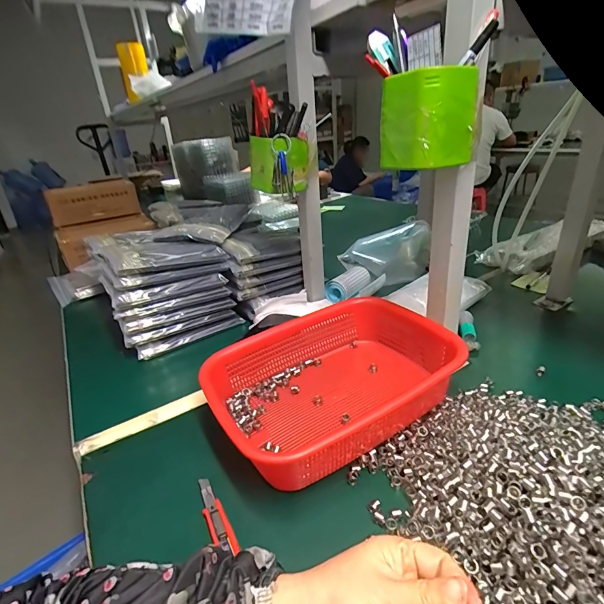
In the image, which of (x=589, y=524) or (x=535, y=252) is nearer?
(x=589, y=524)

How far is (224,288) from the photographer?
2.240 ft

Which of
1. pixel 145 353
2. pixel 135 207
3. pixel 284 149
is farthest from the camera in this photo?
pixel 135 207

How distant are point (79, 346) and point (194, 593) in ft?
2.61

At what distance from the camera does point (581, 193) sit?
600mm

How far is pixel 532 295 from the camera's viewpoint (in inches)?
28.70

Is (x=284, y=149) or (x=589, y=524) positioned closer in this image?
(x=589, y=524)

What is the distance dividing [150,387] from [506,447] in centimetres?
54.7

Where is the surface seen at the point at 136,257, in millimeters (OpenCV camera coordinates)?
(-273, -74, 618)

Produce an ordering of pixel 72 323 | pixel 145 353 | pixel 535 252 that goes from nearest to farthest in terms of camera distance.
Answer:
pixel 145 353 → pixel 535 252 → pixel 72 323

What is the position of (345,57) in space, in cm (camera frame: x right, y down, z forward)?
(7.4, -41.6, 63.5)

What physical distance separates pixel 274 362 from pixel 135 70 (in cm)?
183.0

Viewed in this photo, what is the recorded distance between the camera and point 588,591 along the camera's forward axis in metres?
0.25

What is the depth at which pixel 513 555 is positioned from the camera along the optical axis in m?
0.28

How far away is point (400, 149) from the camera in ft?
1.16

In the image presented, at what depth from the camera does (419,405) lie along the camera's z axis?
426 mm

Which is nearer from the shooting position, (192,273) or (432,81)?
(432,81)

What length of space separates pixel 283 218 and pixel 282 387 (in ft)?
3.89

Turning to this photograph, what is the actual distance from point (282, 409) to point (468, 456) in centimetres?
21.4

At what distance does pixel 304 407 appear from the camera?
0.47 meters

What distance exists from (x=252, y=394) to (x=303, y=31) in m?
0.54

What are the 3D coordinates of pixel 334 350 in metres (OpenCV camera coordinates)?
(0.049, 0.074, 0.569)

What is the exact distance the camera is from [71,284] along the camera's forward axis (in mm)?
1006
